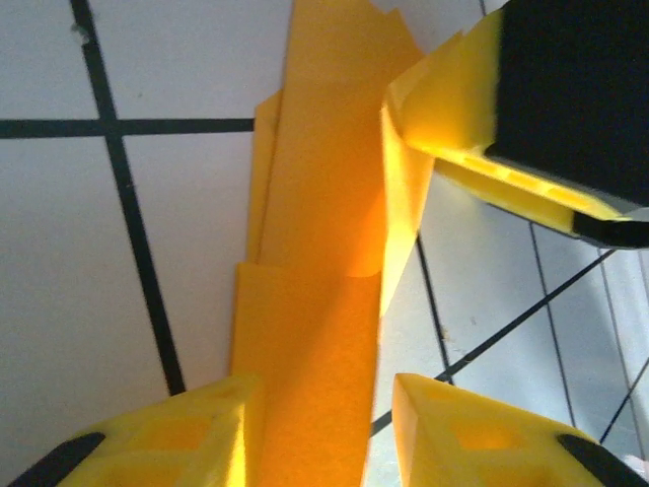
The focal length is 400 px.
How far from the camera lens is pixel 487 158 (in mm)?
94

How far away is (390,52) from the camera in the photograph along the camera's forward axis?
15.7 centimetres

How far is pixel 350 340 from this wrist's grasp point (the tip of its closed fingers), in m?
0.027

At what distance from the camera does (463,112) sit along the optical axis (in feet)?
0.318

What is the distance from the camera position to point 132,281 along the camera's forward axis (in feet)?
0.294

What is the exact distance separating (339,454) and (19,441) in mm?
75

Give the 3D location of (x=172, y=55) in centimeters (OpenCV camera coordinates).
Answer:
(-3.8, -4.9, 10.2)

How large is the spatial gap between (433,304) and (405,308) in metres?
0.017

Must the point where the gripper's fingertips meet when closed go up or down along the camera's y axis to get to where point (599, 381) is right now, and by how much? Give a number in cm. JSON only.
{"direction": "down", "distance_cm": 5.4}

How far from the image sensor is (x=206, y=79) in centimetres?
10.7

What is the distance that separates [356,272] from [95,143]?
3.09 inches

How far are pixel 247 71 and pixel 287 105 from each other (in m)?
0.015

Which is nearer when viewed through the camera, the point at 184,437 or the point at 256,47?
the point at 184,437

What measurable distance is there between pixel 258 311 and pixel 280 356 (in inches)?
0.52

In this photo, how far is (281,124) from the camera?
0.120 metres

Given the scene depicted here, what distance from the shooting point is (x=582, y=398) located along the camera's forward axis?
0.236m

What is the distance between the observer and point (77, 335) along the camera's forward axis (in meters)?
0.082

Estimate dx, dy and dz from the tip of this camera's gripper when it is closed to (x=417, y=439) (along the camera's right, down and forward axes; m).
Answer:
(0.016, 0.002, -0.020)

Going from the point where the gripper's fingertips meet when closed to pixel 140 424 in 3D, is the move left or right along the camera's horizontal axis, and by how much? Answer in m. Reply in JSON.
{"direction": "left", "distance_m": 0.032}

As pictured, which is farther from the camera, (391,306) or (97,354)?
(391,306)

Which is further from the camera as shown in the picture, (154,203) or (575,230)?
(575,230)

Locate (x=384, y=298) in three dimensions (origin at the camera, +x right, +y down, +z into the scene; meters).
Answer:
(0.021, 0.018, 0.136)

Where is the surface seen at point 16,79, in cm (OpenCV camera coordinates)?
(-6.2, -3.4, 8.0)

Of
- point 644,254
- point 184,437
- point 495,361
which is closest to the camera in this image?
point 184,437

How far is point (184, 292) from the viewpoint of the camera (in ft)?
0.317

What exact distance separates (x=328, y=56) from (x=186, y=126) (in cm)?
6.0

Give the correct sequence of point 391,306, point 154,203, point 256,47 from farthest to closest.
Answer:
point 391,306
point 256,47
point 154,203
